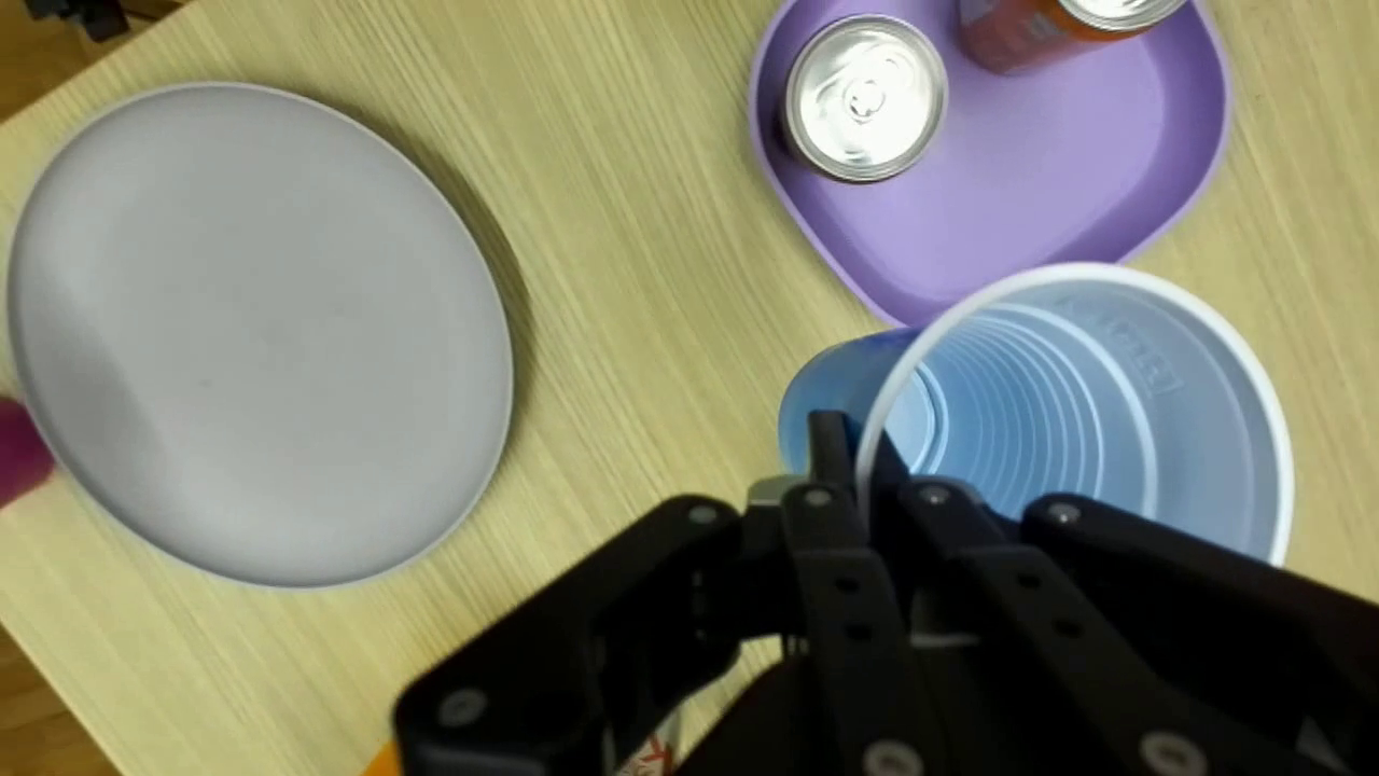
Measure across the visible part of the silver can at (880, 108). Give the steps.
Actual span ≈ 5.4 cm
Edge pixels: (799, 54), (930, 141)
Span in the image = sqrt((930 - 799)^2 + (141 - 54)^2) = 157 px
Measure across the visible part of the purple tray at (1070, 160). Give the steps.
Actual span ≈ 20.2 cm
Edge pixels: (762, 162), (1216, 162)
Span in the image = 1216 - 762 = 454 px
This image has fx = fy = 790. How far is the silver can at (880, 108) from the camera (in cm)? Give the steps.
Depth = focal length * actual span / span in the image = 790 * 5.4 / 157 = 27.2 cm
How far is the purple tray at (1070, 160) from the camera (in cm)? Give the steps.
Depth = focal length * actual span / span in the image = 790 * 20.2 / 454 = 35.1 cm
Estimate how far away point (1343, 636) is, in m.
0.095
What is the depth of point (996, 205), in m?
0.380
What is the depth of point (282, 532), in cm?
44.2
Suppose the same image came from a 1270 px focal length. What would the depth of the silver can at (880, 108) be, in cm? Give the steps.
Depth = focal length * actual span / span in the image = 1270 * 5.4 / 157 = 43.7 cm
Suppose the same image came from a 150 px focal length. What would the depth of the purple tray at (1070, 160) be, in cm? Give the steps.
Depth = focal length * actual span / span in the image = 150 * 20.2 / 454 = 6.7 cm
